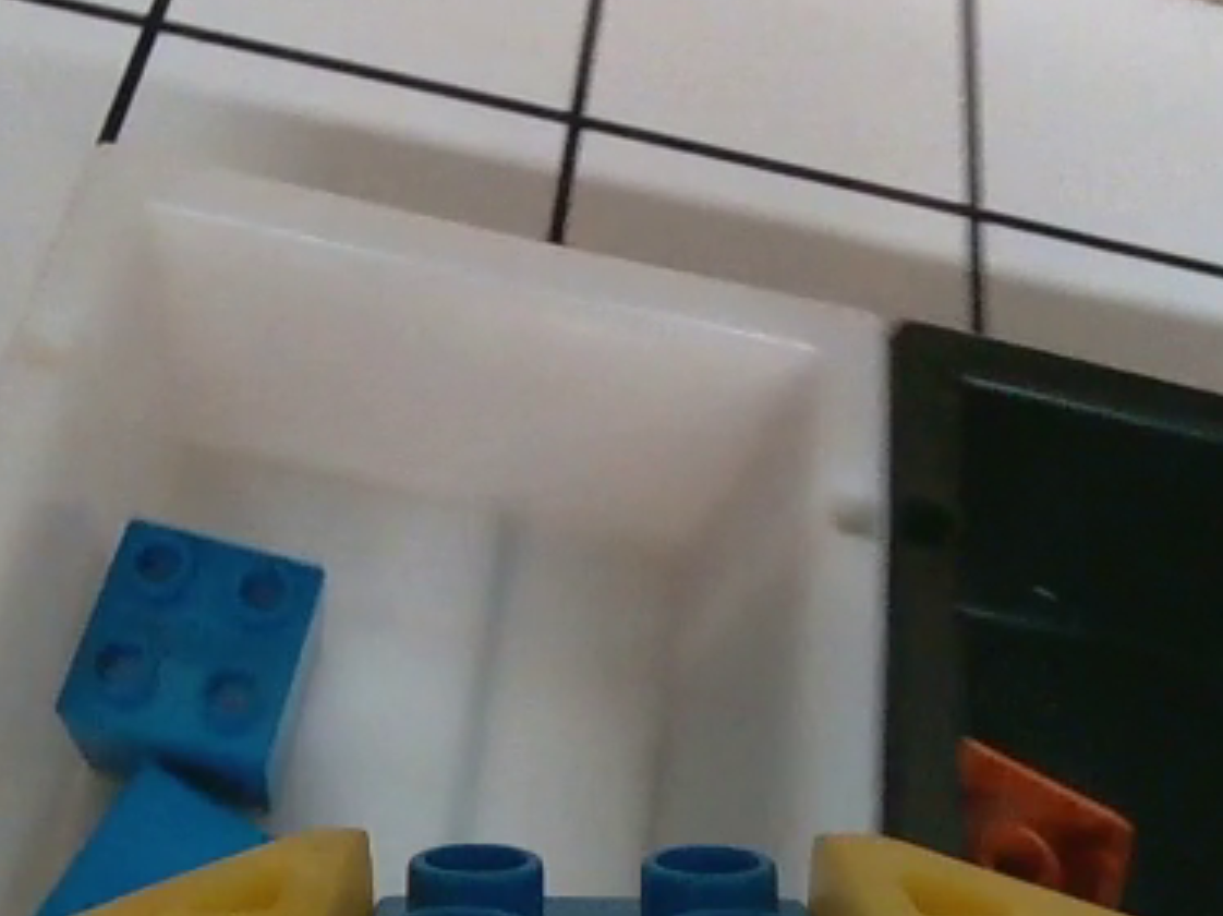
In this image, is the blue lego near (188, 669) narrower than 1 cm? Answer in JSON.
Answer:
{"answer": false}
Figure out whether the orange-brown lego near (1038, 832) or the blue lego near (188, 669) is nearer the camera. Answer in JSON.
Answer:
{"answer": "blue lego"}
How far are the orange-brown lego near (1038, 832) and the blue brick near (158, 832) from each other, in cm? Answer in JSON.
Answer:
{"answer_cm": 14}
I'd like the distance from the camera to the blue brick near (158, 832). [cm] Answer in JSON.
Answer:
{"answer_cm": 19}
